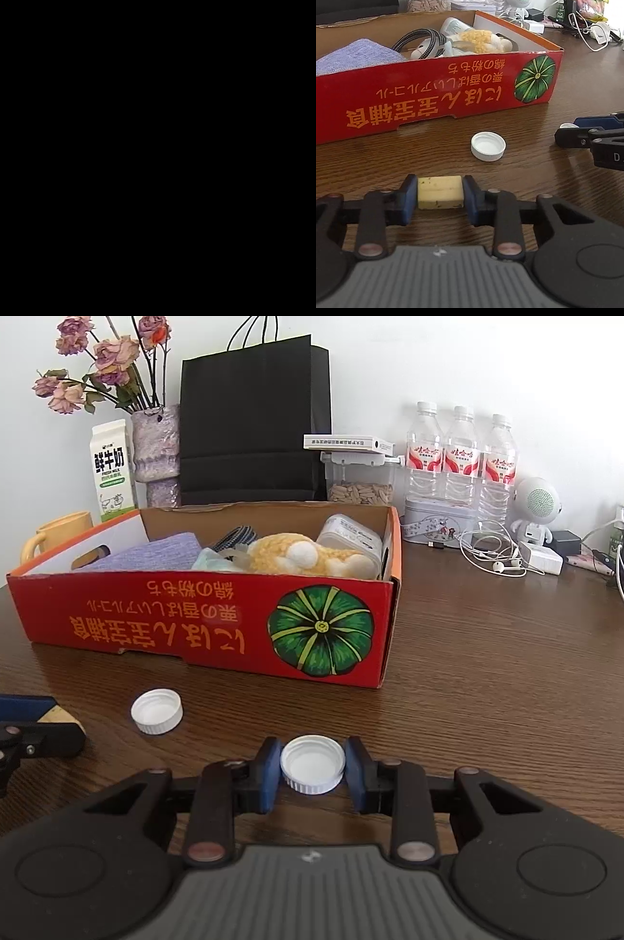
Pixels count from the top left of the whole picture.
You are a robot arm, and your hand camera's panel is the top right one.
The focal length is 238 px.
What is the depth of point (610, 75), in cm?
38.3
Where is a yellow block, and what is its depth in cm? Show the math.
Location: (440, 192)
Edges: (439, 176), (441, 209)
Apparent size = sqrt((441 - 439)^2 + (209 - 176)^2) = 33 px
Real size ≈ 2.2 cm
Distance = focal length * real size / apparent size = 238 * 2.2 / 33 = 15.9 cm
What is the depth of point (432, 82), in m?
0.205
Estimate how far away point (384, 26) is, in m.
0.370
